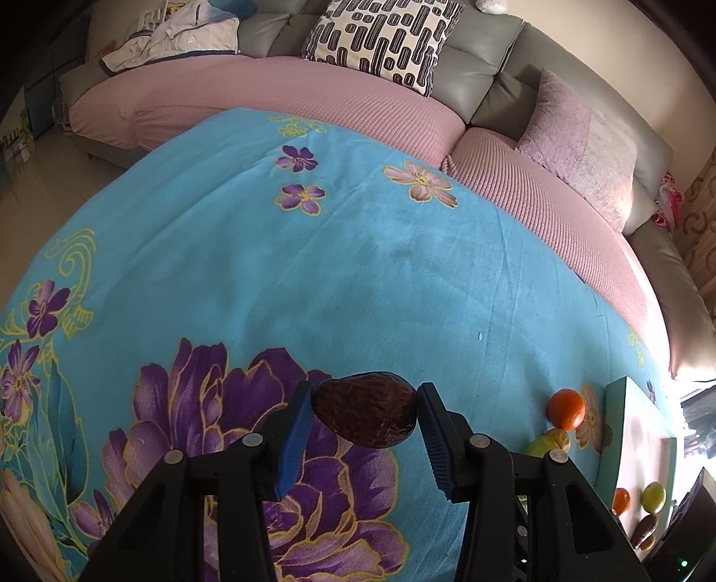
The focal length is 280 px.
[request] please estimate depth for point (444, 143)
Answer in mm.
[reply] 442
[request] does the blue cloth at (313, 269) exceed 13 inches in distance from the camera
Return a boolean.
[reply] false
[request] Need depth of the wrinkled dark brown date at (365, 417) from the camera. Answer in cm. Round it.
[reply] 10
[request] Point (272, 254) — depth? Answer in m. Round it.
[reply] 0.18
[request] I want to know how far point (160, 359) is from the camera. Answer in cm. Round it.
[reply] 12
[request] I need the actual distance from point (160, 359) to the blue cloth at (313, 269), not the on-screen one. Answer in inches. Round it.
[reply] 5
